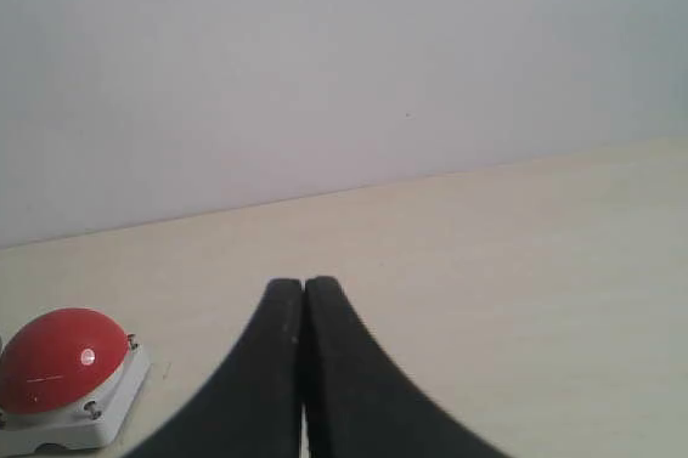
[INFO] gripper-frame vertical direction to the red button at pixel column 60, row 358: Down
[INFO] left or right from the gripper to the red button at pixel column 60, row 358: Left
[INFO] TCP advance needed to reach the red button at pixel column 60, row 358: 23cm
